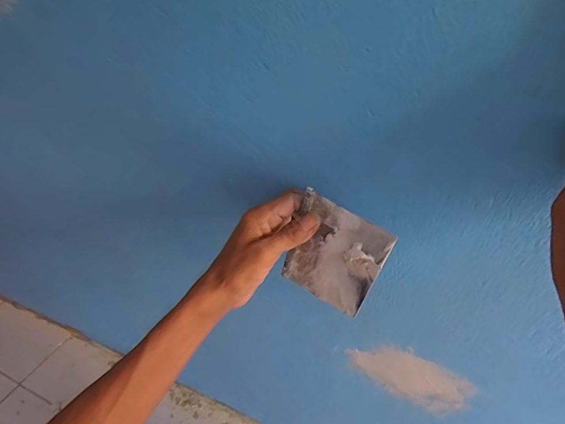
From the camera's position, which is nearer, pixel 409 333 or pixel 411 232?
pixel 411 232

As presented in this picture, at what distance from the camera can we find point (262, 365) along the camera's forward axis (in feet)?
2.315

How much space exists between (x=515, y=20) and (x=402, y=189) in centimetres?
14.7

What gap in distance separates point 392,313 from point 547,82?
28.7 centimetres

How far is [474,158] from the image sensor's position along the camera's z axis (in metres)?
0.274

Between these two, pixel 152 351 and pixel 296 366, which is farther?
pixel 296 366

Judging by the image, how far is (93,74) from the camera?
45.06 inches

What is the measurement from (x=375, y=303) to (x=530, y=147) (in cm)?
24.4

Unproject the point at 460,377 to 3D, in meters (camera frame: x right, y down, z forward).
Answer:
(0.219, 0.204, 0.442)

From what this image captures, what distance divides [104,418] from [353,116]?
0.326 m

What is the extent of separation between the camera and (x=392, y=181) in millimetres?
326

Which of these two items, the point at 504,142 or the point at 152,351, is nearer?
the point at 504,142

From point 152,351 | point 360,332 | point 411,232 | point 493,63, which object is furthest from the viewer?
point 360,332

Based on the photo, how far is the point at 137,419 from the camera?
1.054 ft

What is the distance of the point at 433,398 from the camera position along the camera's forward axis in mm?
488

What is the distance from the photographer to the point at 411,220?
342 millimetres

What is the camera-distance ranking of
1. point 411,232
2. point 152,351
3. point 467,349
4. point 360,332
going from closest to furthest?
point 152,351 → point 411,232 → point 467,349 → point 360,332

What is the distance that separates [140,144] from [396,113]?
147.7 centimetres

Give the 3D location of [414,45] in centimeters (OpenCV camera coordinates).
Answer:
(9.2, -11.7, 25.2)

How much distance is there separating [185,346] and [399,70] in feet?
0.967

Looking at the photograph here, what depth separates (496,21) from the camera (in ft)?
0.732

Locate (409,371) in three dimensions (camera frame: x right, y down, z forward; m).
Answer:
(0.168, 0.212, 0.477)

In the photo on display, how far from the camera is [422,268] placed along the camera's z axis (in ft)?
1.217
